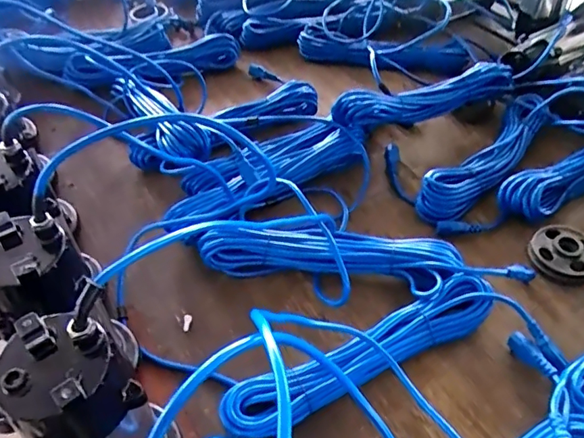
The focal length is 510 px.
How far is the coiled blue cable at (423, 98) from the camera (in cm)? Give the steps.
Edges: (332, 117), (511, 78)
True size ≈ 32.2 cm
Size in the image = √((511 - 332)² + (117 - 78)²) = 183 px
Depth = focal length × true size / size in the image = 510 × 32.2 / 183 = 89.7 cm
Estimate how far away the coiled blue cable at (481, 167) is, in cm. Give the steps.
Edges: (421, 218), (547, 106)
True size ≈ 27.7 cm
Size in the image = √((547 - 421)² + (218 - 106)²) = 169 px
Depth = focal length × true size / size in the image = 510 × 27.7 / 169 = 83.6 cm
